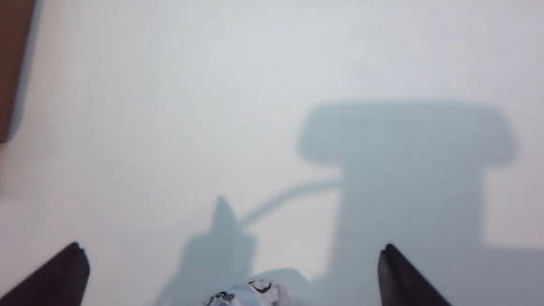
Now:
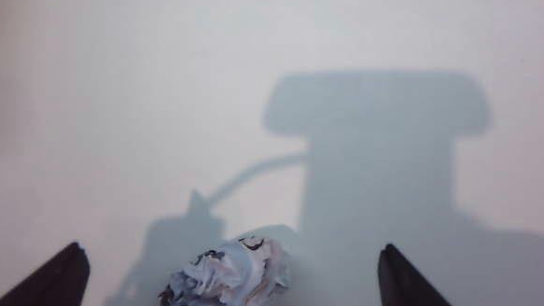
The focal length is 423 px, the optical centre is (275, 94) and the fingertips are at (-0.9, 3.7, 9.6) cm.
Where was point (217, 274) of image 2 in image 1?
out of view
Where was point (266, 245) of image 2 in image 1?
[273, 289]
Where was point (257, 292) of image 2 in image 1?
out of view
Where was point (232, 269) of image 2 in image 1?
out of view
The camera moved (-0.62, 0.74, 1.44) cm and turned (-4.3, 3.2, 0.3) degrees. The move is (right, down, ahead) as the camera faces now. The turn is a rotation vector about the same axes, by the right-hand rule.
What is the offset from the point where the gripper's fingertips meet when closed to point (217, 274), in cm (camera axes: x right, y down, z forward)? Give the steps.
In image 1: out of view, so can't triangulate
Depth by eye ≈ 14.5 cm
Right of the camera = (x - centre x) · depth / focal length = (217 - 275) · 14.5 / 423 = -2.0 cm
Down from the camera = (y - centre y) · depth / focal length = (274 - 94) · 14.5 / 423 = 6.2 cm
Offset = (right, down, depth) - fingertips = (-2.0, 6.2, 14.5) - (-0.9, 3.7, 9.6) = (-1.1, 2.5, 4.9) cm
Between the fingers? no
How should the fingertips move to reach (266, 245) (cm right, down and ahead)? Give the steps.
In image 1: (273, 289)
Lens distortion: small
Without the rotation = (273, 289) rotated by (4.3, -3.2, -0.3) degrees = (251, 252)
Disparity in x = 251 - 266 = -15 px
Pixels from centre = 251 - 275 = -24 px
Depth = (focal length · move right - pixels from centre · move ahead) / disparity = (423 · (-0.62) - (-24) · 1.44) / (-15) = (-262.26 - (-34.56)) / (-15) = -227.7 / (-15) = 15.2 cm
Right of the camera = (x - centre x) · depth / focal length = (266 - 275) · 15.2 / 423 = -0.3 cm
Down from the camera = (y - centre y) · depth / focal length = (245 - 94) · 15.2 / 423 = 5.4 cm
Offset = (right, down, depth) - fingertips = (-0.3, 5.4, 15.2) - (-0.9, 3.7, 9.6) = (0.6, 1.7, 5.6) cm
Between the fingers? no
